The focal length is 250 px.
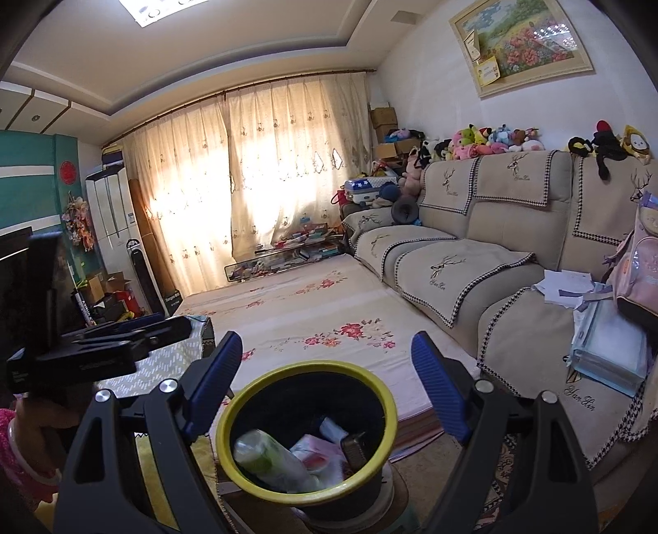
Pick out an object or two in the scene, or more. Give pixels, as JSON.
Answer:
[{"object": "green-and-white plastic bottle", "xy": [267, 456]}]

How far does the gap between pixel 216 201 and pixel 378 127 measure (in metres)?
2.043

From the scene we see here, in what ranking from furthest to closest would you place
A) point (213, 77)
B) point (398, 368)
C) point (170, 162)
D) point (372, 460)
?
point (170, 162)
point (213, 77)
point (398, 368)
point (372, 460)

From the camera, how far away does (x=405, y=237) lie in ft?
5.342

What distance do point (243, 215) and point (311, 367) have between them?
263.0cm

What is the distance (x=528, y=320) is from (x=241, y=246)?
277.1 centimetres

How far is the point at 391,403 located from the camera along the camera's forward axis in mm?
268

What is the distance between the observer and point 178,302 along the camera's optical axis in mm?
2550

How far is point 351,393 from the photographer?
1.138 feet

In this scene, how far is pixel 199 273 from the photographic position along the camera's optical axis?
2.731 meters

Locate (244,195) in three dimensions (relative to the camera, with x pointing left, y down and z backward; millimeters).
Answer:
(925, -837, -2657)

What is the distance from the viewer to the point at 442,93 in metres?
1.609

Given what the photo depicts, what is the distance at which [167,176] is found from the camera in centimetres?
235.4

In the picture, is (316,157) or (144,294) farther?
(316,157)

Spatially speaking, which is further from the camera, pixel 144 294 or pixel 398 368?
pixel 144 294

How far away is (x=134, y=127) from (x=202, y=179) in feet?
4.185

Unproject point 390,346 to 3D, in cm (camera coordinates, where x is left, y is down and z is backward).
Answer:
(-28.6, 34.7, -107.9)

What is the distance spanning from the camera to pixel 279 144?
8.374 ft
